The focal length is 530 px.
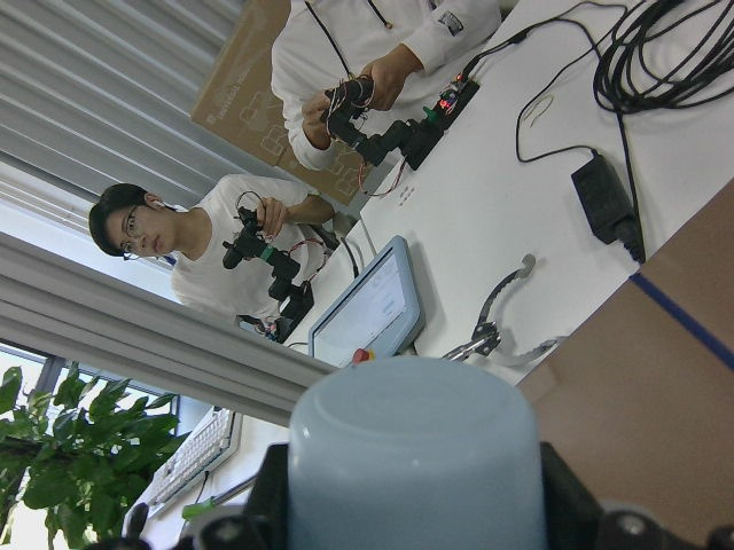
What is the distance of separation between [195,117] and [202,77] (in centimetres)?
48.8

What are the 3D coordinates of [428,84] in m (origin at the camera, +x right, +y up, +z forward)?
(0.137, 0.445, 1.242)

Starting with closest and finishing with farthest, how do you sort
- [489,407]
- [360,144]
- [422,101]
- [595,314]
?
1. [489,407]
2. [595,314]
3. [360,144]
4. [422,101]

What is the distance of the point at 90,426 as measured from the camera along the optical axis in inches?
105.04

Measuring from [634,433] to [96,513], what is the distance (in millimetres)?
2609

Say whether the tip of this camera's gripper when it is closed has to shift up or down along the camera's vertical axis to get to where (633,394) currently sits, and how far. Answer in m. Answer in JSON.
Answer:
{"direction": "down", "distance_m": 0.042}

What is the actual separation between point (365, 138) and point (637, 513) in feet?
3.32

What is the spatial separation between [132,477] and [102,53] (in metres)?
2.19

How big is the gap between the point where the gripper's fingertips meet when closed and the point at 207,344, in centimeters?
27.5

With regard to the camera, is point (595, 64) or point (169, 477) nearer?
point (595, 64)

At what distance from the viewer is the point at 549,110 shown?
0.80m

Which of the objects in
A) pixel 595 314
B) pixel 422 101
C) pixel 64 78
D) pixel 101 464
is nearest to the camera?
pixel 595 314

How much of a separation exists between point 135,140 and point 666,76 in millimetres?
3036

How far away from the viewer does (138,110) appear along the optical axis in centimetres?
300.6

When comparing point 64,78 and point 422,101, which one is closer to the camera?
point 422,101

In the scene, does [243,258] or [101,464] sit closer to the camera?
[243,258]

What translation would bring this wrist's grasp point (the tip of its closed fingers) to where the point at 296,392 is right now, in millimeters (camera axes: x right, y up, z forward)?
(-72, -40, 282)

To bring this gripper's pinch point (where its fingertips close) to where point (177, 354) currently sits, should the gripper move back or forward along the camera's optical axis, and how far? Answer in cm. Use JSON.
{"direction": "forward", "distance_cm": 23.6}

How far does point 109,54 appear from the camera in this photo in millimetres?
2829

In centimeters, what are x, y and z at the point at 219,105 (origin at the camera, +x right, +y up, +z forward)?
(-73.8, 83.4, 262.8)

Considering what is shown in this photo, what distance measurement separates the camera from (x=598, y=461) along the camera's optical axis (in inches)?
17.50

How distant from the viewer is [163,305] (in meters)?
0.39

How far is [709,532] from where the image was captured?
0.36m

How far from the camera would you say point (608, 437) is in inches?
17.56

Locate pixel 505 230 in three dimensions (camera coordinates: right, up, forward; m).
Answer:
(0.196, 0.064, 0.770)

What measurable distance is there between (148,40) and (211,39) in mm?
327

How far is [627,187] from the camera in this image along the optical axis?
62.8 centimetres
